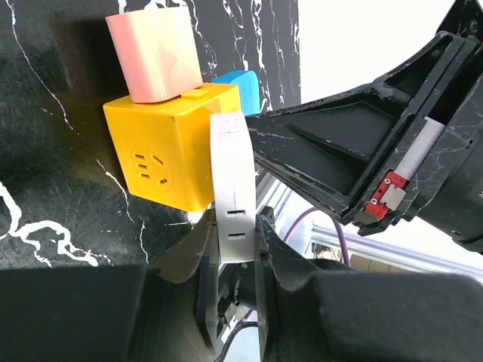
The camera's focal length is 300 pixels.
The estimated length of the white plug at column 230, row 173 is 0.070 meters.
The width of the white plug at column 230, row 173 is 0.017 meters.
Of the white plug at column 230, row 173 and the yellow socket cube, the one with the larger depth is the yellow socket cube.
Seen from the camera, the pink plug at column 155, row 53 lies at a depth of 0.142 meters.
